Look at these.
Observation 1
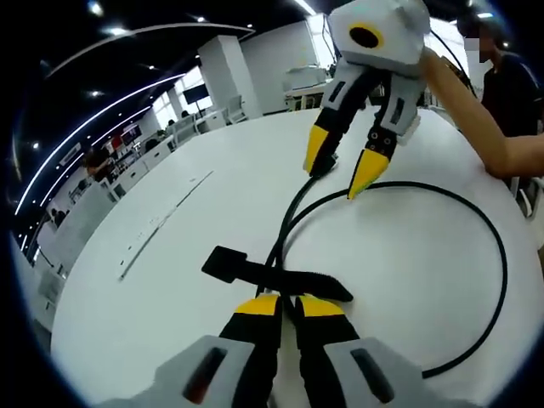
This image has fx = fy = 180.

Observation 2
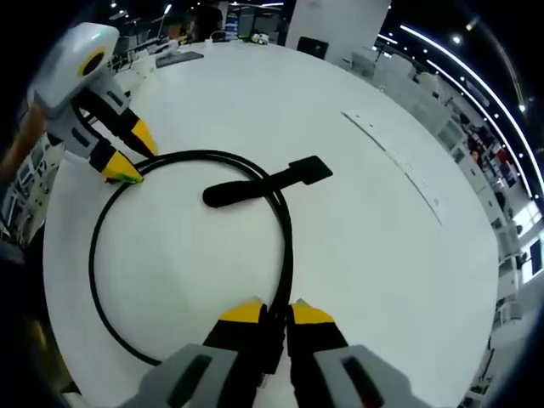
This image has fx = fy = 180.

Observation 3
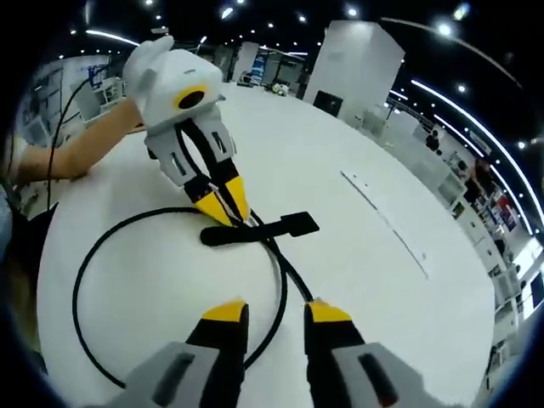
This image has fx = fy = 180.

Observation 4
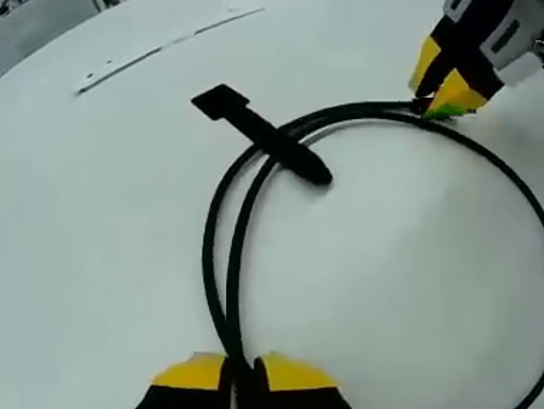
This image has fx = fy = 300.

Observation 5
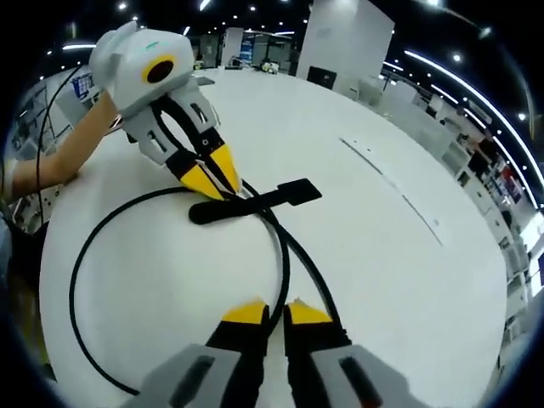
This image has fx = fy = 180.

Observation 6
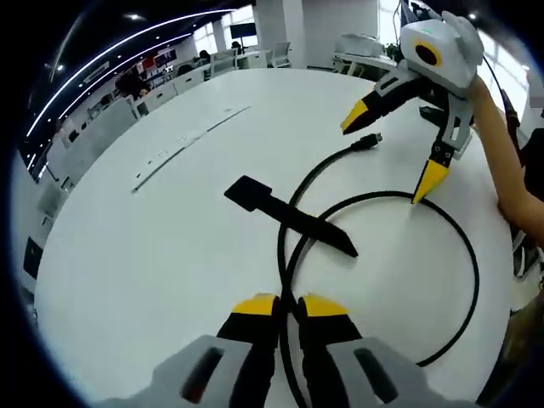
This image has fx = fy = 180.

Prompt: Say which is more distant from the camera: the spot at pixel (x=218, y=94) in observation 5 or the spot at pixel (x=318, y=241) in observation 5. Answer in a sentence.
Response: Between the spot at pixel (x=218, y=94) in observation 5 and the spot at pixel (x=318, y=241) in observation 5, the object deeper in the scene is the spot at pixel (x=218, y=94) in observation 5.

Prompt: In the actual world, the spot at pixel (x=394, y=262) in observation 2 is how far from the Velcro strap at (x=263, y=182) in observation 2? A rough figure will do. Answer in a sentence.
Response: In the real scene, the spot at pixel (x=394, y=262) in observation 2 and the Velcro strap at (x=263, y=182) in observation 2 are separated by 16 cm, point to point.

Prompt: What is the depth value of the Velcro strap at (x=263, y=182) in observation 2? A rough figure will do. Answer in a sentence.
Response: The camera sees the Velcro strap at (x=263, y=182) in observation 2 at a depth of 17 cm.

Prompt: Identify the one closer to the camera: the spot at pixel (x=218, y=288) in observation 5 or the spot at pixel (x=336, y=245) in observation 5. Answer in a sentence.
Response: Between the spot at pixel (x=218, y=288) in observation 5 and the spot at pixel (x=336, y=245) in observation 5, the one more in the foreground is the spot at pixel (x=218, y=288) in observation 5.

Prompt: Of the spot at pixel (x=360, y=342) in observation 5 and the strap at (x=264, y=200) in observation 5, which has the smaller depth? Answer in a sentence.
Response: Of the strap at (x=264, y=200) in observation 5 and the spot at pixel (x=360, y=342) in observation 5, the one nearer the lens is the spot at pixel (x=360, y=342) in observation 5.

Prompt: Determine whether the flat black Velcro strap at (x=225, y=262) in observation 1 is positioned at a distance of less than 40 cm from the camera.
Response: Yes

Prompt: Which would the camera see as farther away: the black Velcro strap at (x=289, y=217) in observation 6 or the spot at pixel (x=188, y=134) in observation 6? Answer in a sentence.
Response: Comparing the spot at pixel (x=188, y=134) in observation 6 and the black Velcro strap at (x=289, y=217) in observation 6, the more distant object is the spot at pixel (x=188, y=134) in observation 6.

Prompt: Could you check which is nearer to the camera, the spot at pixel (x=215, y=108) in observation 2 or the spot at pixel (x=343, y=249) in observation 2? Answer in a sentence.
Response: Measured from the camera, the closer of the spot at pixel (x=215, y=108) in observation 2 and the spot at pixel (x=343, y=249) in observation 2 is the spot at pixel (x=343, y=249) in observation 2.

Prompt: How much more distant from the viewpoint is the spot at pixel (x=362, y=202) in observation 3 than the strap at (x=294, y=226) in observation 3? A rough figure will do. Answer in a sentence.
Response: Measured from the camera, the spot at pixel (x=362, y=202) in observation 3 sits behind the strap at (x=294, y=226) in observation 3 by 9 cm.

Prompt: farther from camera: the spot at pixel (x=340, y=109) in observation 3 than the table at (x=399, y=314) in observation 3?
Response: Yes

